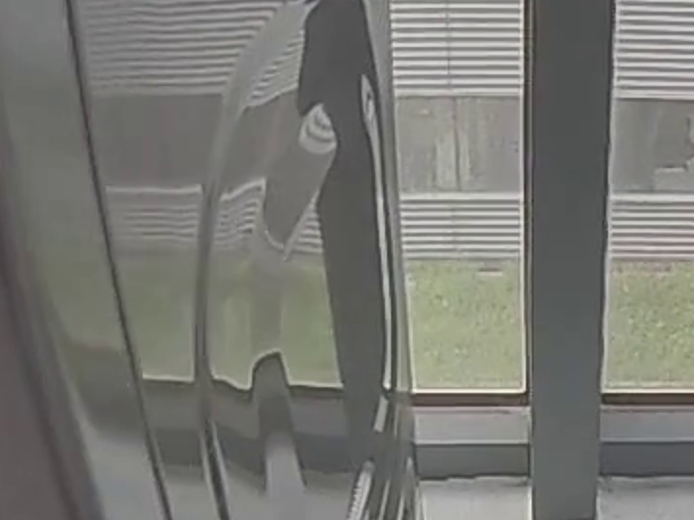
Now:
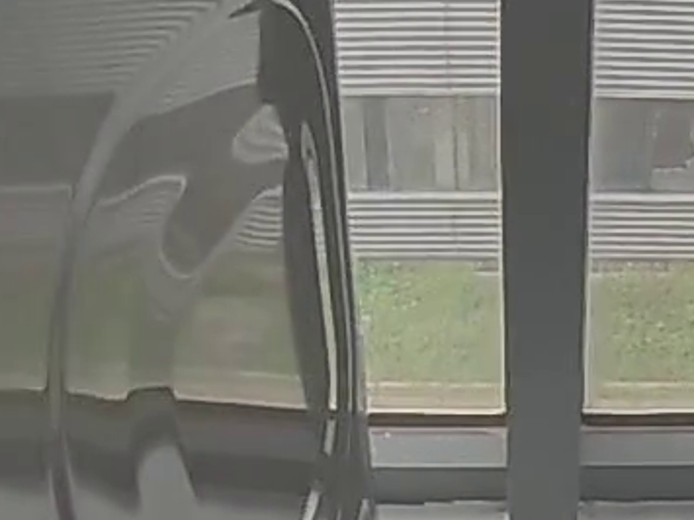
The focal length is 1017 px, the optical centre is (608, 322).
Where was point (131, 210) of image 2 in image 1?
[251, 158]
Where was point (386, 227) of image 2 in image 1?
[404, 224]
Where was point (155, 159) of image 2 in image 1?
[267, 116]
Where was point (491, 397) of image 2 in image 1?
[511, 380]
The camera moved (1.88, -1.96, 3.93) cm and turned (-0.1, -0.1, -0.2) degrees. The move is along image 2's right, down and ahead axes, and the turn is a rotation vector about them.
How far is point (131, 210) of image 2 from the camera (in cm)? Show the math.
Same point in image 1: (251, 158)
Lens distortion: too large to triangulate
Estimated depth ≈ 24.6 cm
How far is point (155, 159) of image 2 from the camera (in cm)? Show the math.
Same point in image 1: (267, 116)
Lens distortion: too large to triangulate
Estimated depth ≈ 26.0 cm
